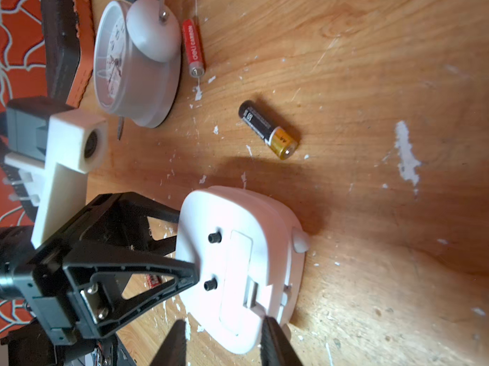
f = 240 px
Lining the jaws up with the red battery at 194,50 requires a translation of 0.030 meters left and 0.103 meters up.
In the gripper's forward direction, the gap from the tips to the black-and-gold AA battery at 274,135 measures 0.086 meters.
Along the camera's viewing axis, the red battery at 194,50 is 0.211 meters out.
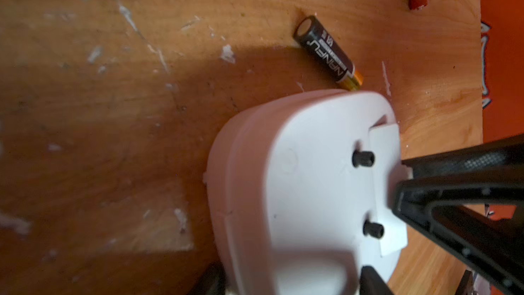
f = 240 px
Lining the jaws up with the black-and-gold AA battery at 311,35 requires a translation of 0.009 meters right and 0.079 meters up.
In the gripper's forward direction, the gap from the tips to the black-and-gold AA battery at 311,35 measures 0.063 meters.
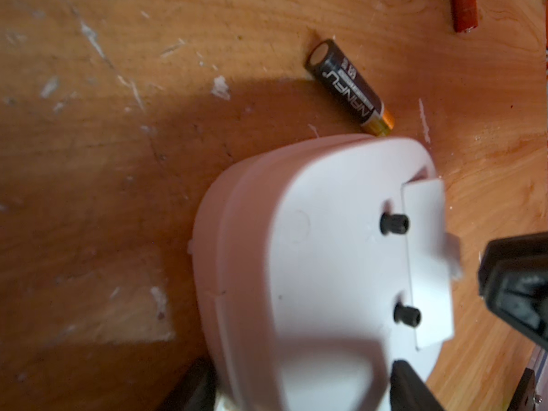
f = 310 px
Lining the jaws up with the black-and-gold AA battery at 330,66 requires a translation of 0.010 meters right and 0.078 meters up.
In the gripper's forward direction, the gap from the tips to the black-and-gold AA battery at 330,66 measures 0.063 meters.
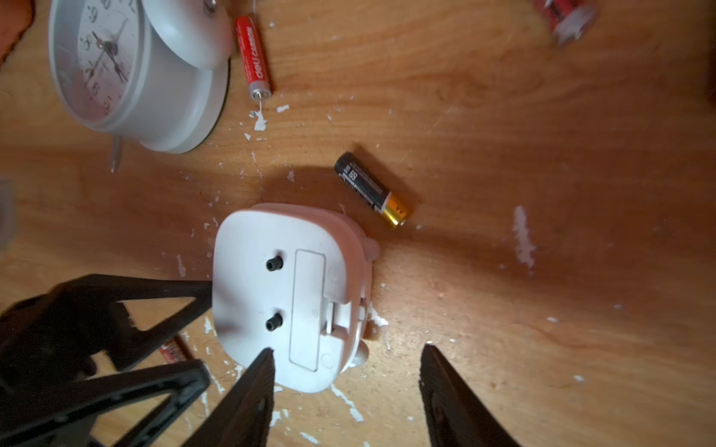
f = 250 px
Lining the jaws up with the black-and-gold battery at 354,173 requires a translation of 0.001 meters right and 0.047 meters up.
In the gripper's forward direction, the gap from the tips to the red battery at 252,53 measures 0.126 meters.
